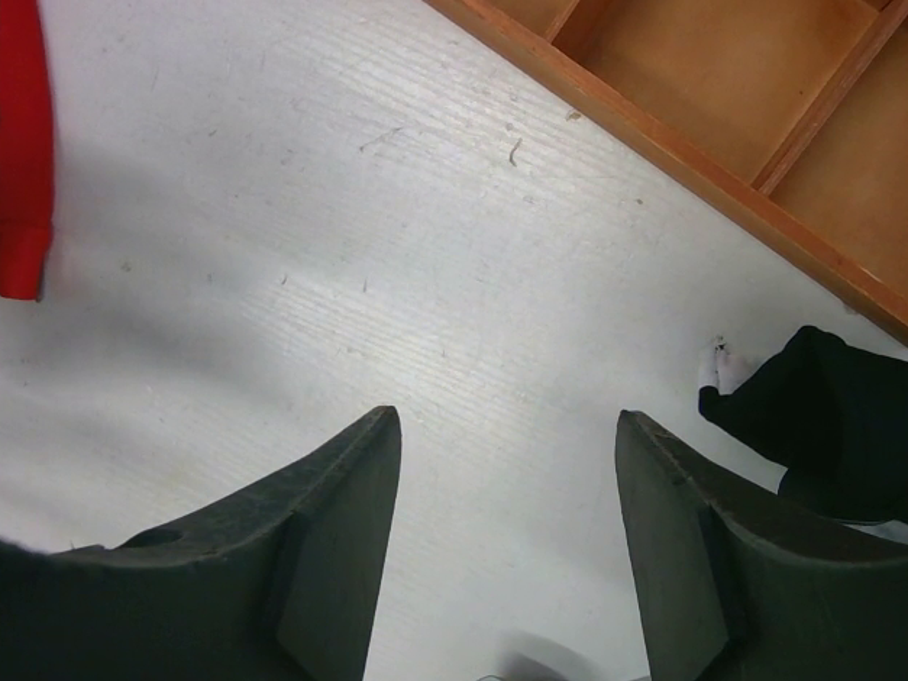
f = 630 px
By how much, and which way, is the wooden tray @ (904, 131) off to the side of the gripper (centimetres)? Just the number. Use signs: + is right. 14.5
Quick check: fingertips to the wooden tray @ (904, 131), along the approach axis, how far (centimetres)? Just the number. 12.5
